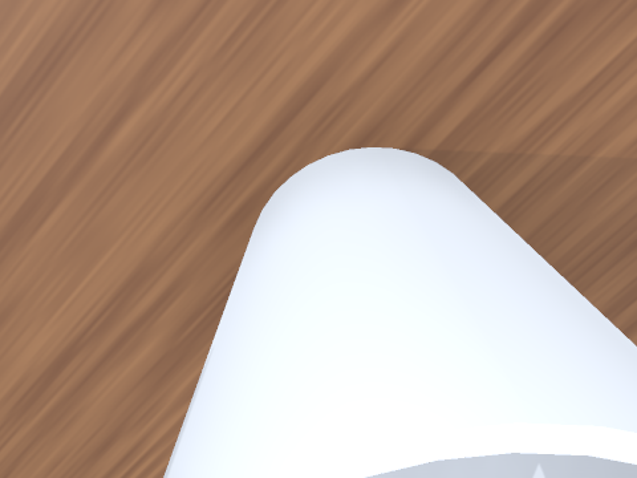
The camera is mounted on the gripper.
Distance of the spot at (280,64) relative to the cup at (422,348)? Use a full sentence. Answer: The distance separating the cup at (422,348) and the spot at (280,64) is roughly 0.090 m.
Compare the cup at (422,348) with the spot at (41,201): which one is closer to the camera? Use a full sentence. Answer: In the depth comparison of the cup at (422,348) and the spot at (41,201), the closer one is the cup at (422,348).
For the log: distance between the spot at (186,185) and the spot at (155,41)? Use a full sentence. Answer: As the crow flies, the spot at (186,185) to the spot at (155,41) is 0.030 m.
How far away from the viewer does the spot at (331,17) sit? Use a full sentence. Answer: Looking through the camera, the spot at (331,17) is about 0.145 m away.
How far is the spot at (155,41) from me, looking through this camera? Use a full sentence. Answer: The spot at (155,41) appears at a camera distance of 0.145 m.
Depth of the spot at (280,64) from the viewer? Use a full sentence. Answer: The z-distance from the camera to the spot at (280,64) is 0.148 m.
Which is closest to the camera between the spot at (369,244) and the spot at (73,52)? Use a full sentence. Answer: For the spot at (369,244) versus the spot at (73,52), closer to the camera is the spot at (369,244).
